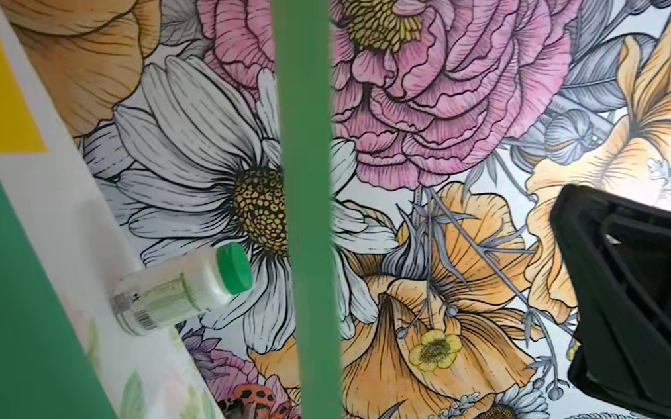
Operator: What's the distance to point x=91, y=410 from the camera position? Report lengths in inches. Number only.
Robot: 11.5
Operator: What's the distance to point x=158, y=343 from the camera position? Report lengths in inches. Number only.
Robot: 15.8
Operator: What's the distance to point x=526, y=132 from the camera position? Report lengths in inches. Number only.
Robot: 18.4
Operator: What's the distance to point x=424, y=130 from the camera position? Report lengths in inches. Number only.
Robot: 18.2
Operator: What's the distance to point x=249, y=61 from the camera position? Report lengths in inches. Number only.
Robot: 17.2
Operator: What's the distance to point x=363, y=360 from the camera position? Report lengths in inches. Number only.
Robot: 21.4
